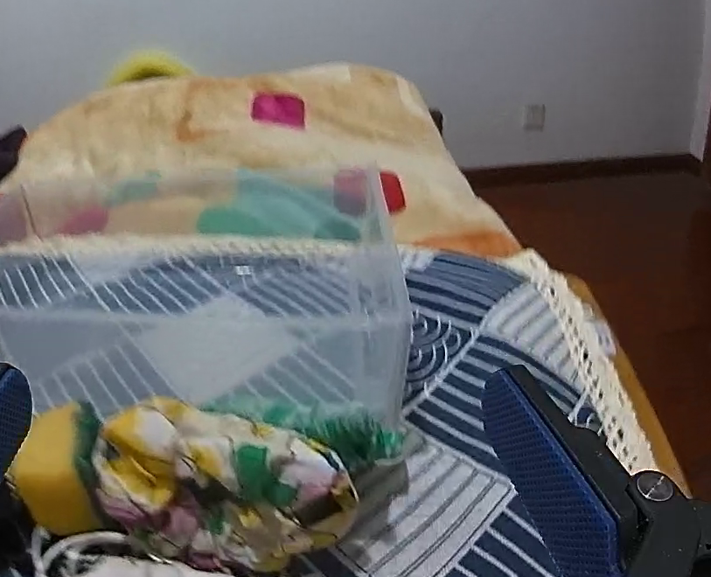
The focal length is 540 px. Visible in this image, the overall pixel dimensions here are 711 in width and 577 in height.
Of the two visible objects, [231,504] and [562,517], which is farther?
[231,504]

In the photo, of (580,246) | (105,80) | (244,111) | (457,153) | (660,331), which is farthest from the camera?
(457,153)

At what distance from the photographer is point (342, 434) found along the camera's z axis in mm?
180

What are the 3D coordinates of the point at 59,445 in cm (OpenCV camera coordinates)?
(-11.2, 6.5, 18.3)

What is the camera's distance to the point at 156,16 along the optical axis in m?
1.357

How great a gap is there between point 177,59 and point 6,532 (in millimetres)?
1542

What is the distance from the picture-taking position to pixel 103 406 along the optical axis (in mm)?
240

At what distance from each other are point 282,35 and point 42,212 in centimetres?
131.8

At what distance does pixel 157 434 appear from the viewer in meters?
0.167

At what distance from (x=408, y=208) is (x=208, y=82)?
0.450 metres

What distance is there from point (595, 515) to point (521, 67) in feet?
6.032

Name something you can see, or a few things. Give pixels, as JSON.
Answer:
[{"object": "clear plastic box", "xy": [181, 306]}]

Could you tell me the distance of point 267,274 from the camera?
0.369m

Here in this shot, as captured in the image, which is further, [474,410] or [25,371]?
[474,410]

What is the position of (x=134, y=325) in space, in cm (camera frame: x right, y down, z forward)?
(-8.9, 1.6, 20.7)

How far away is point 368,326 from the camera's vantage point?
0.687 ft

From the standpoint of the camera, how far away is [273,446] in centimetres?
16.9

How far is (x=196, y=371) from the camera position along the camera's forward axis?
22.4 cm
